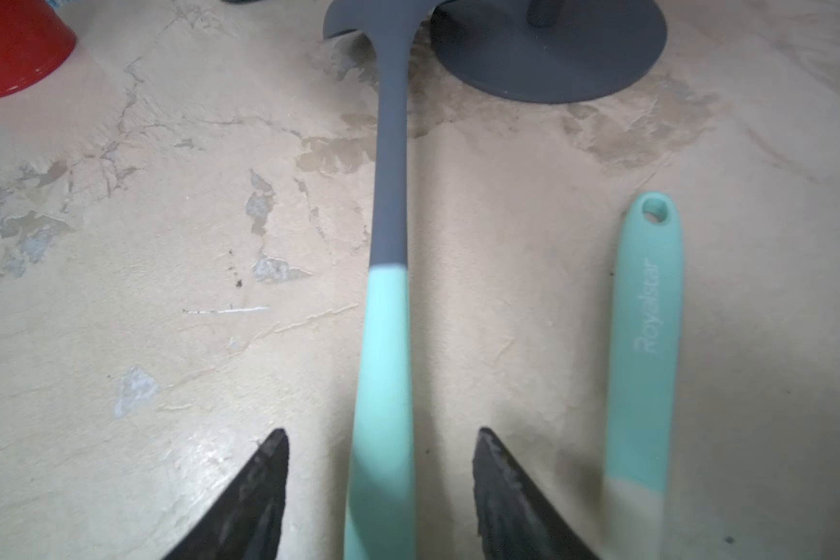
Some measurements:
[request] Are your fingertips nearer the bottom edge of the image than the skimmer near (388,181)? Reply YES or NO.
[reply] YES
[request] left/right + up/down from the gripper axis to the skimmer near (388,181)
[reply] 0.1 cm to the right, 5.9 cm up
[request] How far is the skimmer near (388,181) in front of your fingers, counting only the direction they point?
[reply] approximately 6.8 cm
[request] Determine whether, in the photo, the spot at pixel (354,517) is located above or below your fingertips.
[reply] below
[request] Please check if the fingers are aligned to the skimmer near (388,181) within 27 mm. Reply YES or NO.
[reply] NO
